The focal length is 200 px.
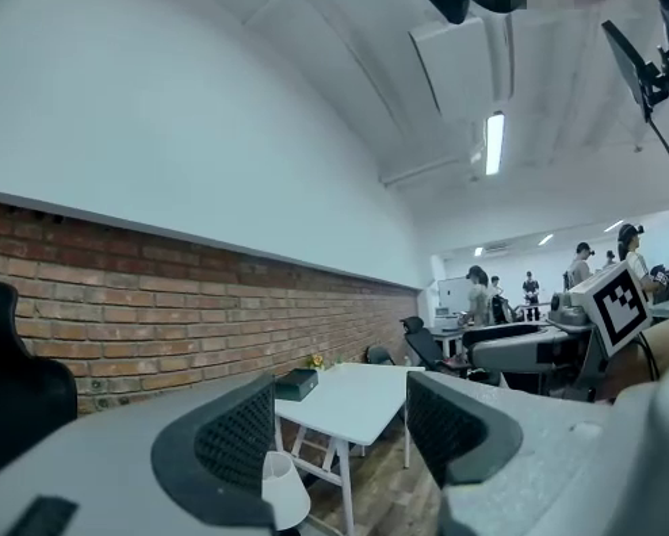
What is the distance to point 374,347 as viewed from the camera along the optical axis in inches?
71.40

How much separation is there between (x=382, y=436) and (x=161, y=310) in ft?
6.190

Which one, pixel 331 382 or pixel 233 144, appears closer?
pixel 233 144

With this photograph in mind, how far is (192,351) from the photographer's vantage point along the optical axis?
0.695 metres

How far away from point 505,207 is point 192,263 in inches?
170.10

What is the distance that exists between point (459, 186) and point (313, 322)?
3.643 meters

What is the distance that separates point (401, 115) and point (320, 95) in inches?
38.96

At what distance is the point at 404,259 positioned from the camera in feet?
9.094

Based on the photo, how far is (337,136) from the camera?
1741mm

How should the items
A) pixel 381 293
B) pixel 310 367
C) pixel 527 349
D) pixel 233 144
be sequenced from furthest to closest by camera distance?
pixel 381 293 → pixel 310 367 → pixel 233 144 → pixel 527 349

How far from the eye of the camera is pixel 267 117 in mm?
1029

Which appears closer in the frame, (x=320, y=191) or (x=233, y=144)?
(x=233, y=144)

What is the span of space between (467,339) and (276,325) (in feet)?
3.242

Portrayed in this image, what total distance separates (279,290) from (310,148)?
3.330ft

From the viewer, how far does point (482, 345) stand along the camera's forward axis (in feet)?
0.523

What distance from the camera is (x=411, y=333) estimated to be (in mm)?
1827

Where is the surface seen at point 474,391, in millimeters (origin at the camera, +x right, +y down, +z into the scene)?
(51, 46, 59)

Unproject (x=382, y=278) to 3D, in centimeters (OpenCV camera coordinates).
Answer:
(47.8, 10.1, 200.4)

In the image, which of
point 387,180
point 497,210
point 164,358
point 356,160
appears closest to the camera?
point 164,358

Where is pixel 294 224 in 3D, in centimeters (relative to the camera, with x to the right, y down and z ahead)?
(-22.0, -24.2, 110.6)

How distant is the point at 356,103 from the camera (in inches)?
70.40

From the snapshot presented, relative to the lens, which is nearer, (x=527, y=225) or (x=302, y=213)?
(x=302, y=213)

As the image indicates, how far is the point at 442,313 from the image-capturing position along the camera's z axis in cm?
445.0
